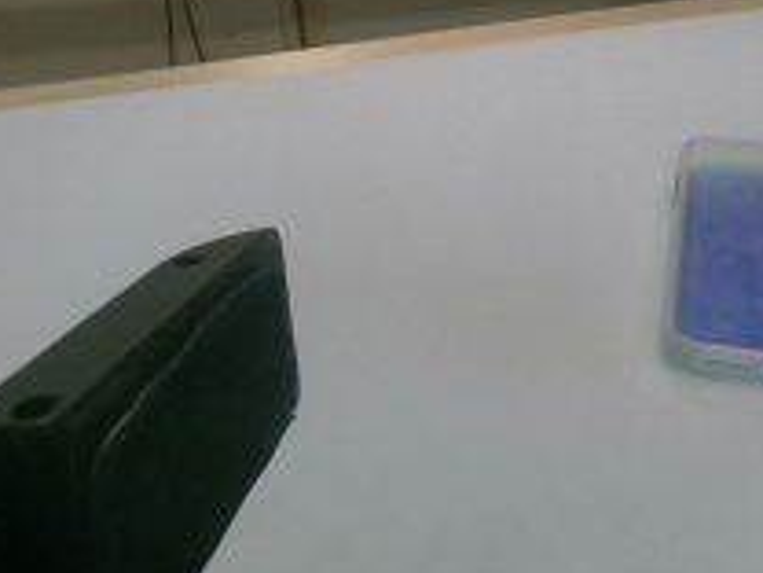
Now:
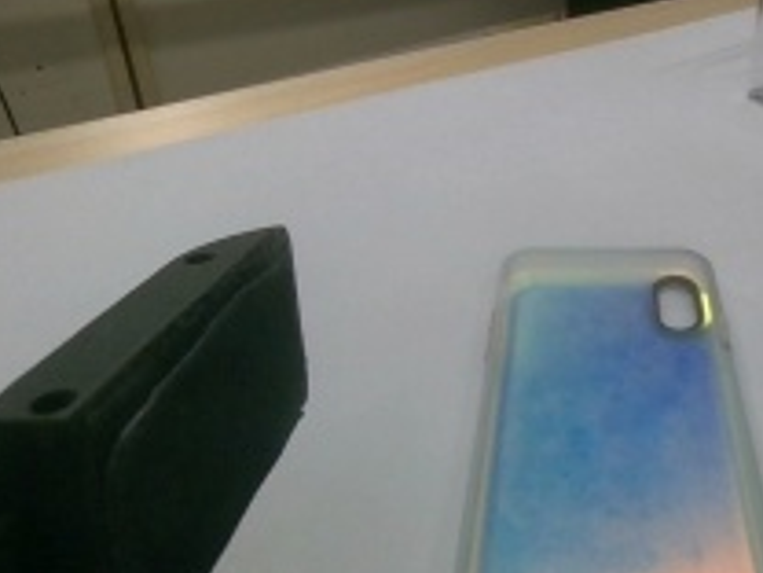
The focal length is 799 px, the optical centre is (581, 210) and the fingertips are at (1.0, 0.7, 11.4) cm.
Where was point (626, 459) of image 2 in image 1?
out of view
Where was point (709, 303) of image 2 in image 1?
out of view
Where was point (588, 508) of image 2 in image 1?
[756, 297]
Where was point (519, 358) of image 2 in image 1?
[697, 208]
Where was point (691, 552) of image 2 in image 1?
out of view
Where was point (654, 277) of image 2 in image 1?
out of view
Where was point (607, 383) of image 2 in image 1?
out of view
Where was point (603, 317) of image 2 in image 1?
out of view
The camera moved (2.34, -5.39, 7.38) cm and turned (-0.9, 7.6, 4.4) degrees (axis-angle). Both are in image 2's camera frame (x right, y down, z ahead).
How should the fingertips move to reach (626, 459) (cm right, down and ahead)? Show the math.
Same point in image 1: out of view, so can't triangulate
Depth by eye ≈ 21.7 cm
Right of the camera = (x - centre x) * depth / focal length = (626 - 581) * 21.7 / 799 = 1.2 cm
Down from the camera = (y - centre y) * depth / focal length = (459 - 210) * 21.7 / 799 = 6.8 cm
From the fingertips = (right, down, depth) - fingertips = (1.2, 6.8, 21.7) - (1.0, 0.7, 11.4) = (0.2, 6.1, 10.3) cm
Between the fingers? no
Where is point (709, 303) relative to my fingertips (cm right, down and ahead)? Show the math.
Same point in image 1: out of view, so can't triangulate
Depth by eye ≈ 27.6 cm
Right of the camera = (x - centre x) * depth / focal length = (709 - 581) * 27.6 / 799 = 4.4 cm
Down from the camera = (y - centre y) * depth / focal length = (303 - 210) * 27.6 / 799 = 3.2 cm
From the fingertips = (right, down, depth) - fingertips = (4.4, 3.2, 27.6) - (1.0, 0.7, 11.4) = (3.4, 2.5, 16.2) cm
Between the fingers? no
